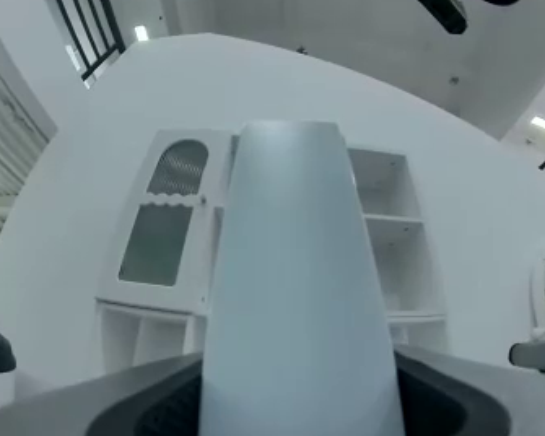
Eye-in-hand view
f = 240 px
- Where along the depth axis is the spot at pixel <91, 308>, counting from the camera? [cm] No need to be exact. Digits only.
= 79
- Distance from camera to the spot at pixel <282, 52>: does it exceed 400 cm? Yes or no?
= No
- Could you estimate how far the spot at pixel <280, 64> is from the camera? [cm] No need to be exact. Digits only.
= 175
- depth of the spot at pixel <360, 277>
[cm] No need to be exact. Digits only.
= 10
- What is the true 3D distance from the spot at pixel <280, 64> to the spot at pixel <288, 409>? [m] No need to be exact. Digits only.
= 2.10
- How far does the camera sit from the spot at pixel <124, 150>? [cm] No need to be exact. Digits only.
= 123
